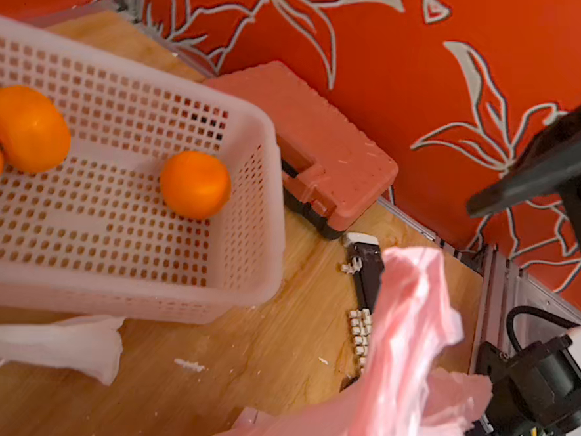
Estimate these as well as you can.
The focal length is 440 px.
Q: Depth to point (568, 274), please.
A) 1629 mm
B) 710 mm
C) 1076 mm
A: B
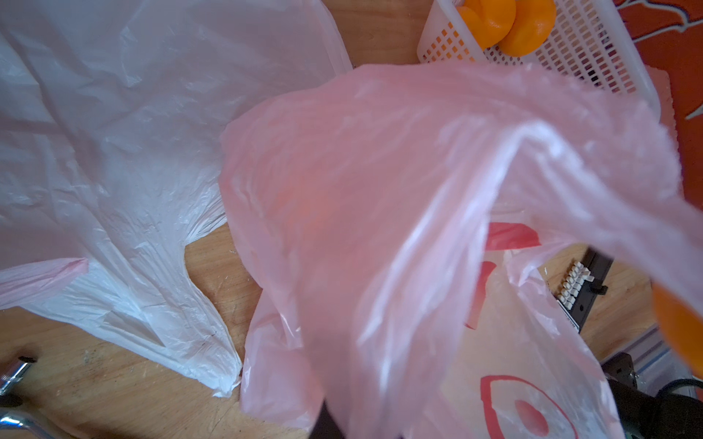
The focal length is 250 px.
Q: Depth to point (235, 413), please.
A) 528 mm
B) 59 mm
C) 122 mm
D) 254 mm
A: D
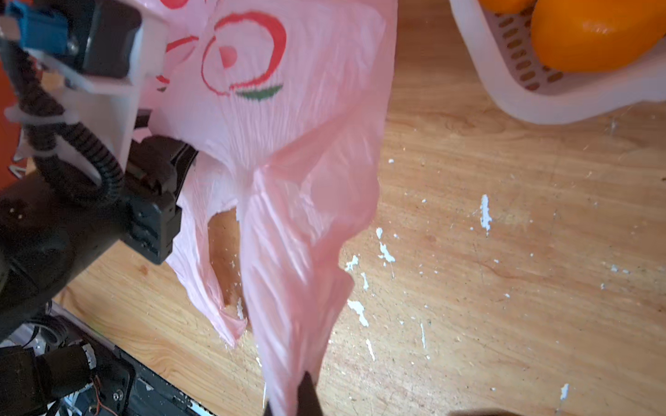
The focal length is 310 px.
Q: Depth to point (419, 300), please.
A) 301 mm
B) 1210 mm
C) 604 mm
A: A
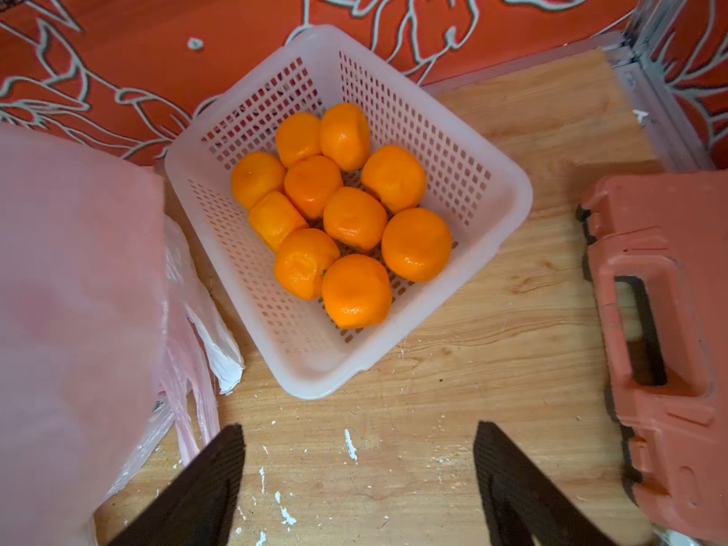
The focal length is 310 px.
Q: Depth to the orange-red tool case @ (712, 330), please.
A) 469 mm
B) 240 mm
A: B
